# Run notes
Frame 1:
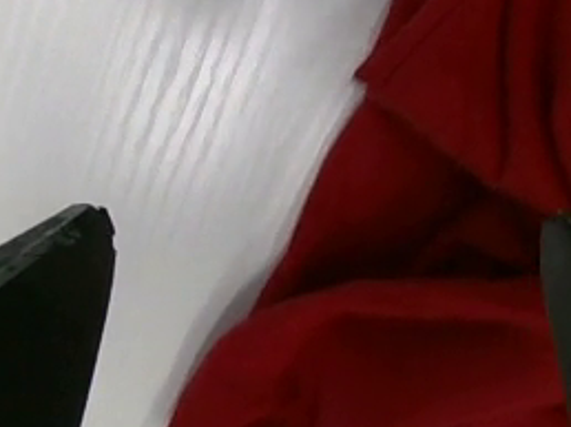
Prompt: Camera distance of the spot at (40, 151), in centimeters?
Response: About 25.2 cm from the camera.

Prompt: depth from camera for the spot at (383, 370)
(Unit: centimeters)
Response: Looks like 23.9 cm.

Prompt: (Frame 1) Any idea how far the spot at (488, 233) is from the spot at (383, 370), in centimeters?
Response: Looks like 4.7 cm.

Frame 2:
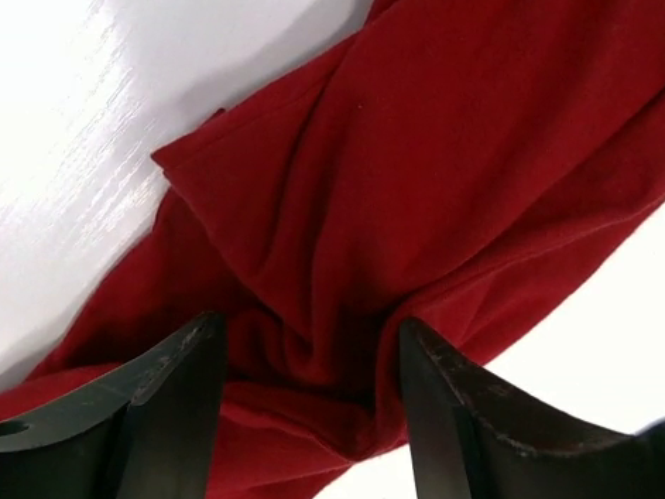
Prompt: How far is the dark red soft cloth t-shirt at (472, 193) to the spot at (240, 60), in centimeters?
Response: 7.3 cm

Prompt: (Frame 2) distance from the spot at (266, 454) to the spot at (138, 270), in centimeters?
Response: My estimate is 6.9 cm.

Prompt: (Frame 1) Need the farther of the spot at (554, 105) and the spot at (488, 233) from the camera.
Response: The spot at (488, 233), it's more distant.

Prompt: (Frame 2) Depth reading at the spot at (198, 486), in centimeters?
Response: Looks like 11.2 cm.

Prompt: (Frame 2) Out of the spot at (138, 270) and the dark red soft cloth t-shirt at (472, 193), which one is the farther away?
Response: The spot at (138, 270) is more distant.

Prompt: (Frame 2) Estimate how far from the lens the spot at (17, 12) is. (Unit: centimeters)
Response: I'd say 13.5 cm.

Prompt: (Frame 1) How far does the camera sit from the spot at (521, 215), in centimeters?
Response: I'd estimate 22.7 cm.

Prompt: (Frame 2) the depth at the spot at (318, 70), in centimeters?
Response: Looks like 14.0 cm.

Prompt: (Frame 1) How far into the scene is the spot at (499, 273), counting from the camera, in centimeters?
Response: The depth is 23.3 cm.

